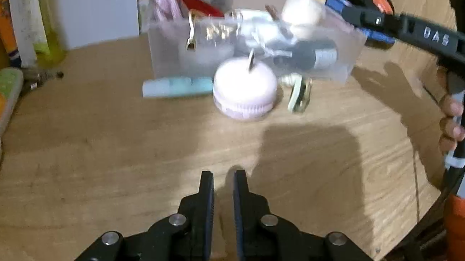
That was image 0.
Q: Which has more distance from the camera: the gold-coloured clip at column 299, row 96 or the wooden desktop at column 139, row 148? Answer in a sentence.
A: The gold-coloured clip is more distant.
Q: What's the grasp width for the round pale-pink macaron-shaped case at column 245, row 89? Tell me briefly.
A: Best guess: 61 mm.
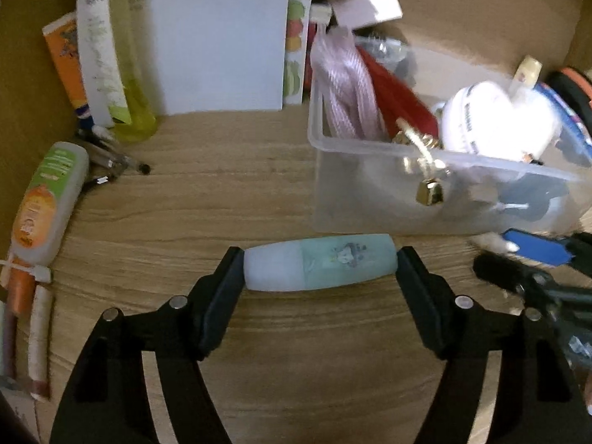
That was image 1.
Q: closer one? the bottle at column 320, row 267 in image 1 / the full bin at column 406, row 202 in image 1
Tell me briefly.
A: The bottle, I think.
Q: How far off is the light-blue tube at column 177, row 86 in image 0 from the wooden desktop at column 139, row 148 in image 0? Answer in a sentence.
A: I'd say 73 mm.
